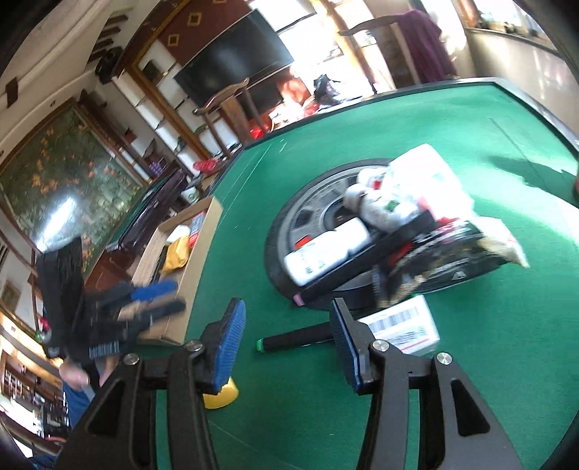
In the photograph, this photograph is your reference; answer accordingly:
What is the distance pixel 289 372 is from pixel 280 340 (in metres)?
0.031

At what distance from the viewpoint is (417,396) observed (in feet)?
0.362

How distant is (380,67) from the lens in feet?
4.533

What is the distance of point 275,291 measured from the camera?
24.7 centimetres

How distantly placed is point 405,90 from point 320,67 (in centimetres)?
175.2

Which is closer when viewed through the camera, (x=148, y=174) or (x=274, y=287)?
(x=274, y=287)

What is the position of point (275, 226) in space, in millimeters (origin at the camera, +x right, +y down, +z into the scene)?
(-16, -27, 322)

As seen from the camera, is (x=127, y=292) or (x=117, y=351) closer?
(x=117, y=351)

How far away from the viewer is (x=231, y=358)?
8.1 cm

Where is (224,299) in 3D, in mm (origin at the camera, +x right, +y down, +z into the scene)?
(-82, 72, 282)

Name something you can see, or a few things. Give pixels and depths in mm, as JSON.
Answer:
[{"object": "round dark disc", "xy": [290, 224], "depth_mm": 308}, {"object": "green cap", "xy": [260, 345], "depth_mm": 197}, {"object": "small white labelled box", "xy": [405, 327], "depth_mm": 122}]

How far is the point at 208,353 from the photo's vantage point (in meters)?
0.073

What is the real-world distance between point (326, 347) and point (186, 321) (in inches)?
8.25

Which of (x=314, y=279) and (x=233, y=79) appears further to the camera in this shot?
(x=233, y=79)

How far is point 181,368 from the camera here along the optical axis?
2.44 inches

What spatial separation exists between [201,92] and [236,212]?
2.366 metres

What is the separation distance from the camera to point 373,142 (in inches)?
13.10

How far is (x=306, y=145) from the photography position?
0.461 m
